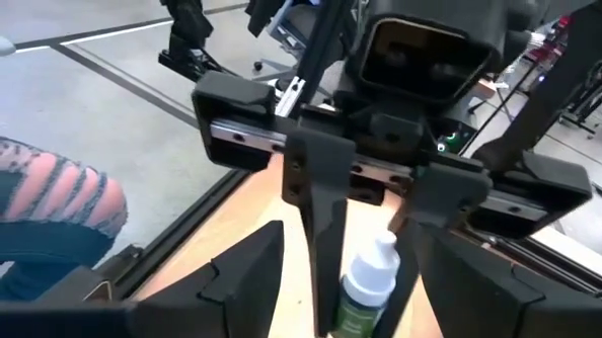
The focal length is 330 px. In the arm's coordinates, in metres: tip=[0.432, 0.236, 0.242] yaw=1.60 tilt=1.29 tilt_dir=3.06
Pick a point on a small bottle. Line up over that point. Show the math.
Small bottle: pixel (368, 283)
Going straight down, the gripper lands at: (328, 276)
Gap right in the image ≈ 0.009 m
Gap up in the image ≈ -0.009 m
Image right, in the arm's axes = (cos(yaw), sin(yaw)) = (cos(1.60), sin(1.60)) = (-0.029, 1.000)
Image up, in the arm's axes = (-sin(yaw), cos(yaw)) = (-1.000, -0.029)
Move = gap right · image right + gap up · image up = 0.009 · (-0.029, 1.000) + (-0.009) · (-1.000, -0.029) = (0.009, 0.009) m
New position = tip + move = (0.432, 0.236) + (0.009, 0.009) = (0.441, 0.245) m
Distance to move = √(0.009² + 0.009²) = 0.013 m
Lined up already (within 0.02 m)? 0.013 < 0.02, so yes
